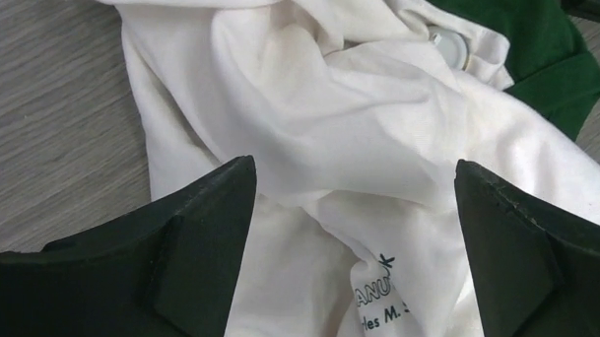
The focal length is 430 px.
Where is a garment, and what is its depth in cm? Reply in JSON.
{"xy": [287, 69], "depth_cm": 18.3}
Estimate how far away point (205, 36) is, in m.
0.174
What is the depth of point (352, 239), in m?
0.184
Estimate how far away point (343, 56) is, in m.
0.216
